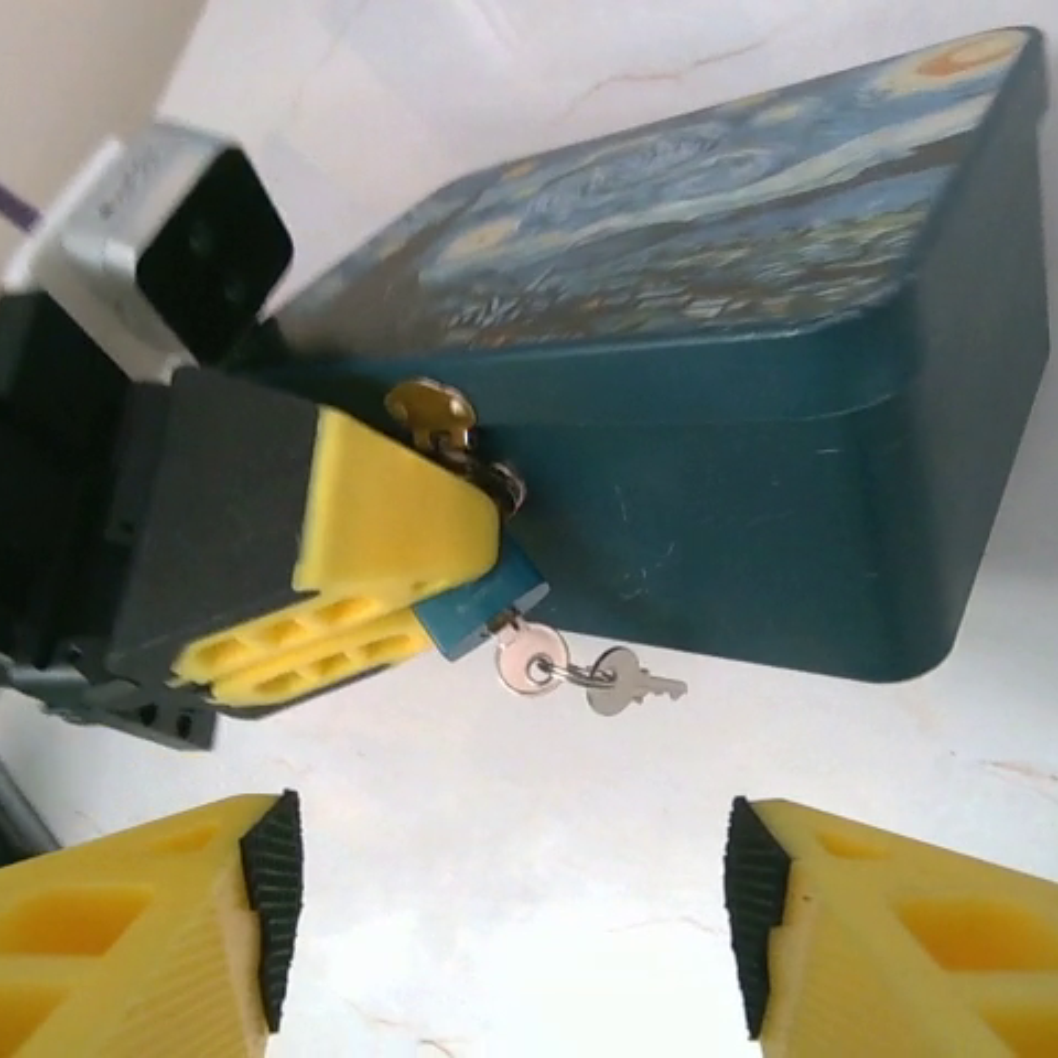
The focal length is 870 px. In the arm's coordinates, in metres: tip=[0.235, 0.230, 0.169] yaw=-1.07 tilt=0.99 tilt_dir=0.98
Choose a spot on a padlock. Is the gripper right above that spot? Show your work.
Padlock: pixel (488, 611)
Going straight down, the gripper lands at: (879, 852)
Error right in the image ≈ -0.038 m
Error up in the image ≈ 0.041 m
Image right, in the arm's axes = (cos(yaw), sin(yaw)) = (cos(-1.07), sin(-1.07)) = (0.480, -0.877)
Image up, in the arm's axes = (-sin(yaw), cos(yaw)) = (0.877, 0.480)
Move = error right × image right + error up × image up = -0.038 × (0.480, -0.877) + 0.041 × (0.877, 0.480) = (0.018, 0.053) m
Goal = tip + move = (0.235, 0.230) + (0.018, 0.053) = (0.253, 0.283) m
Distance to move = √(0.018² + 0.053²) = 0.056 m
Lined up (within 0.02 m)? 0.056 ≥ 0.02, so no
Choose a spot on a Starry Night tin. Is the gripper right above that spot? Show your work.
Starry Night tin: pixel (750, 375)
Going straight down, the gripper lands at: (879, 852)
Error right in the image ≈ 0.023 m, ignoring height (the point only appears left of the landing spot because of the viewpoint)
Error up in the image ≈ 0.063 m
Image right, in the arm's axes = (cos(yaw), sin(yaw)) = (cos(-1.07), sin(-1.07)) = (0.480, -0.877)
Image up, in the arm's axes = (-sin(yaw), cos(yaw)) = (0.877, 0.480)
Move = error right × image right + error up × image up = 0.023 × (0.480, -0.877) + 0.063 × (0.877, 0.480) = (0.066, 0.010) m
Goal = tip + move = (0.235, 0.230) + (0.066, 0.010) = (0.301, 0.240) m
Distance to move = √(0.066² + 0.010²) = 0.067 m
Lined up (within 0.02 m)? 0.067 ≥ 0.02, so no
